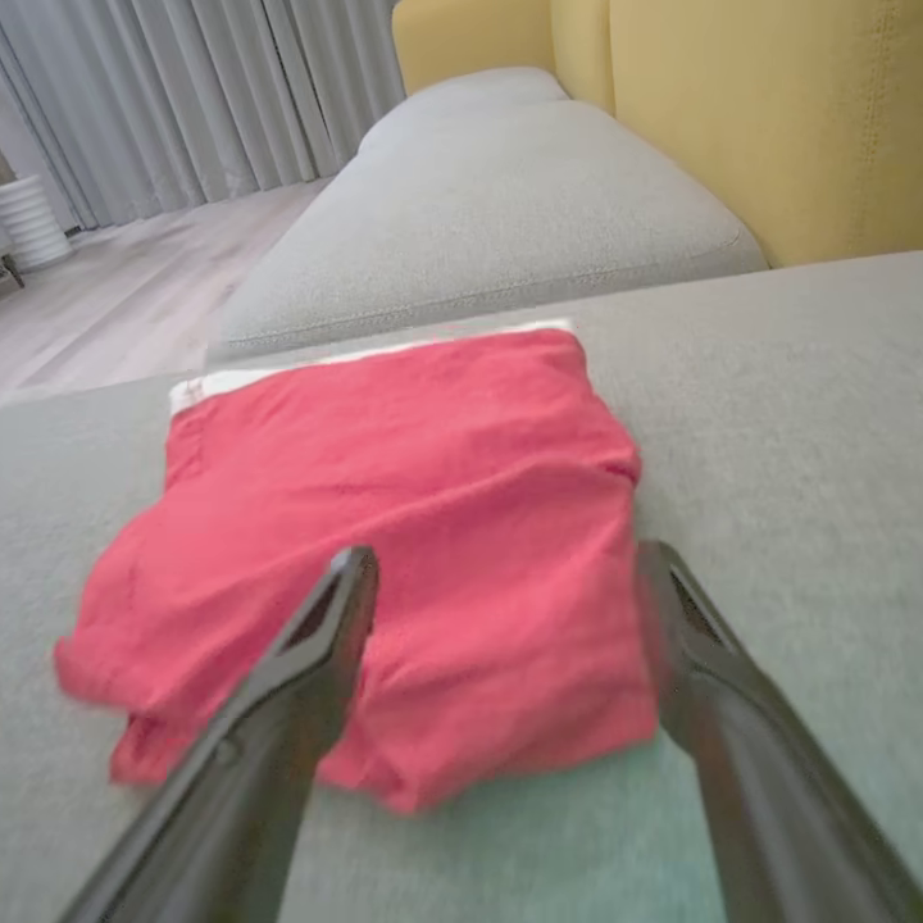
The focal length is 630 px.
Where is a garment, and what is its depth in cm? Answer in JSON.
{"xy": [440, 453], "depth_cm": 19.6}
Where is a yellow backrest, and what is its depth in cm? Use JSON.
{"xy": [890, 126], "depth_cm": 45.0}
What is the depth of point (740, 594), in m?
0.185
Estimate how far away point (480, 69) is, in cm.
248.6
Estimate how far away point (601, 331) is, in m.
0.337
